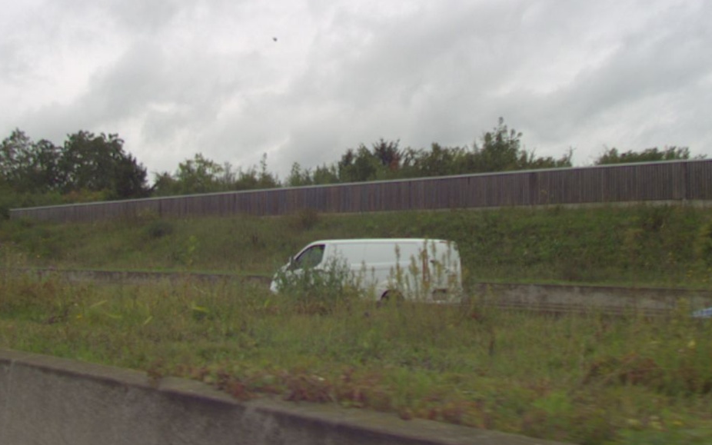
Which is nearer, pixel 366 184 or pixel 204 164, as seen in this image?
pixel 366 184

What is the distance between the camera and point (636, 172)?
3061 centimetres

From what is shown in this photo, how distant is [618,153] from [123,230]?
99.4 ft

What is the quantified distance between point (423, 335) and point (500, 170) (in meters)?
31.1

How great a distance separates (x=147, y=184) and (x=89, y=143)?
23.2 metres

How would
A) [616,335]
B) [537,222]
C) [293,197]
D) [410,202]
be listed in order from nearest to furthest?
[616,335] < [537,222] < [410,202] < [293,197]

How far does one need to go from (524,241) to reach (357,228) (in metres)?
8.60

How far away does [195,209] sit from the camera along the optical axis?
46210mm

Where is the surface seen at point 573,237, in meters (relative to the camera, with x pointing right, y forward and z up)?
(7.97, 29.15, -0.53)

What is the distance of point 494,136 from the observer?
122 feet

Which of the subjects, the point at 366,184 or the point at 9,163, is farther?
the point at 9,163

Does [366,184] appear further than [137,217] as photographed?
No

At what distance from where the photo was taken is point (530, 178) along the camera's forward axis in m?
33.1

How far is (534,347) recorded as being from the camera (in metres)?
5.16

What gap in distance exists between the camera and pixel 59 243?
167 feet

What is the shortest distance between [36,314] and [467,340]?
155 inches

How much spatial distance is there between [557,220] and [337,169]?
15906 millimetres

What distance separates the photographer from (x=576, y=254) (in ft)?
91.6

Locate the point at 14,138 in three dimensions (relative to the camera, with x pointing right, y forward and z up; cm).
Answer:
(-3499, 7605, 834)

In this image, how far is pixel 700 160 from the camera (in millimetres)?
31506

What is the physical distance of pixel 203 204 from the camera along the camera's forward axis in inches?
1801

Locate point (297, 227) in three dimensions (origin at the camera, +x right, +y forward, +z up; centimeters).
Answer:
(-291, 3770, -22)

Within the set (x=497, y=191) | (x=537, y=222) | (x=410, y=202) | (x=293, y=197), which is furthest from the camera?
(x=293, y=197)
